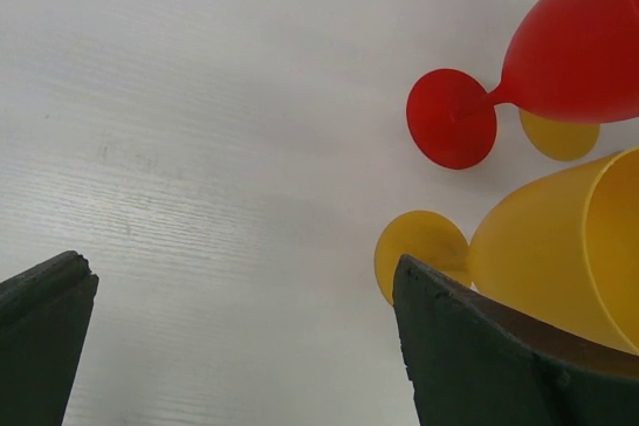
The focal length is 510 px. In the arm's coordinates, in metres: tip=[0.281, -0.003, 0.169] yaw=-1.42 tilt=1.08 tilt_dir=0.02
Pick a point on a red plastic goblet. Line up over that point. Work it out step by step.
Red plastic goblet: at (626, 49)
Where the gripper would land: (185, 276)
Error right in the picture ≈ 0.161 m
Error up in the picture ≈ 0.091 m
Picture right, in the arm's axes = (cos(yaw), sin(yaw)) = (cos(-1.42), sin(-1.42)) = (0.150, -0.989)
Picture up, in the arm's axes = (-sin(yaw), cos(yaw)) = (0.989, 0.150)
Move = error right × picture right + error up × picture up = 0.161 × (0.150, -0.989) + 0.091 × (0.989, 0.150) = (0.114, -0.146) m
Goal = tip + move = (0.281, -0.003) + (0.114, -0.146) = (0.395, -0.149) m
Distance to move = √(0.114² + (-0.146)²) = 0.185 m
Lined up already (within 0.02 m)? 0.185 ≥ 0.02, so no
